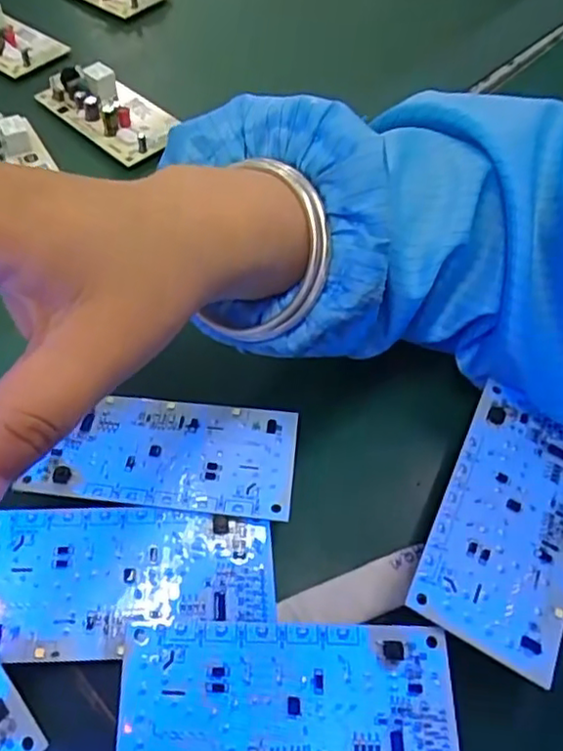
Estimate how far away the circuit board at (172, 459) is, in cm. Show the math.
Edge pixels: (16, 481), (291, 508)
Actual size ≈ 11.9 cm
Size in the image = √((291 − 16)² + (508 − 481)²) = 276 px
Focal length ≈ 630 px
Depth = focal length × actual size ÷ size in the image = 630 × 11.9 ÷ 276 = 27.2 cm
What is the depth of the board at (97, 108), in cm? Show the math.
Edge pixels: (53, 74), (159, 154)
Actual size ≈ 9.1 cm
Size in the image = √((159 − 53)² + (154 − 74)²) = 133 px
Depth = focal length × actual size ÷ size in the image = 630 × 9.1 ÷ 133 = 43.1 cm
